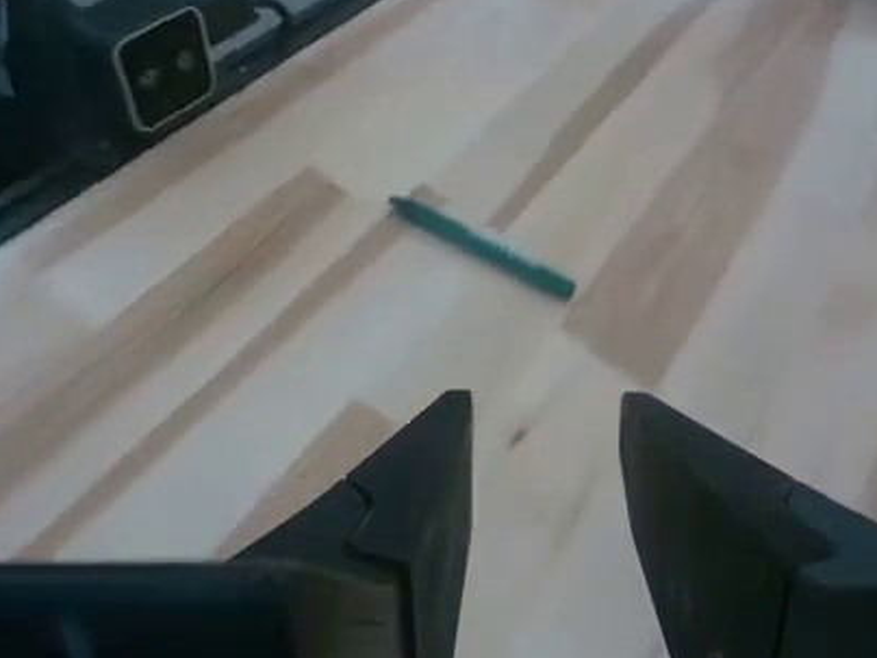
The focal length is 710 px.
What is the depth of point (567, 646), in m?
0.222
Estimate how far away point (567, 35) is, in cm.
40.2
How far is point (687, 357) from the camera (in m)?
0.292
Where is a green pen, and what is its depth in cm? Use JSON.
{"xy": [448, 229], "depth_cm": 30.3}
